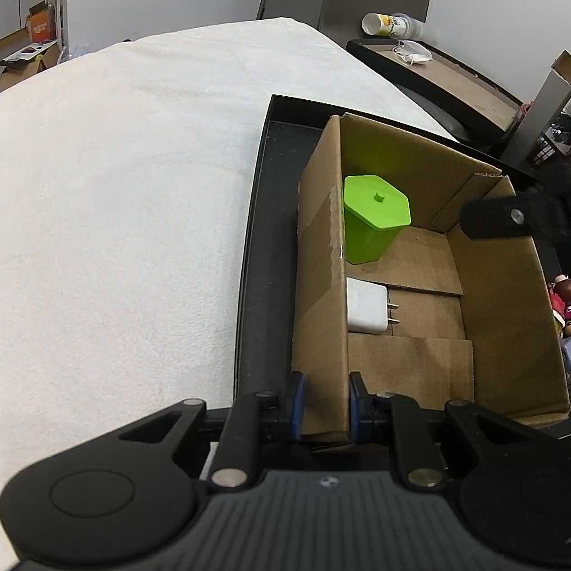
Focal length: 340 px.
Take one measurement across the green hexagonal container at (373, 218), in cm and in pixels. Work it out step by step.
Actual size ≈ 6.7 cm
Edges: (375, 175), (378, 259)
Apparent size = sqrt((378 - 375)^2 + (259 - 175)^2) = 84 px
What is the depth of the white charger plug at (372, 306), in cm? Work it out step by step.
Actual size ≈ 3.7 cm
Edges: (372, 283), (372, 333)
Apparent size = 333 - 283 = 50 px
Distance from the camera = focal length * actual size / apparent size = 340 * 3.7 / 50 = 25.2 cm
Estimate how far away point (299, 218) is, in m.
0.235
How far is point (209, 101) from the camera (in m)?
0.330
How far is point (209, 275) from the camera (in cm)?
24.0
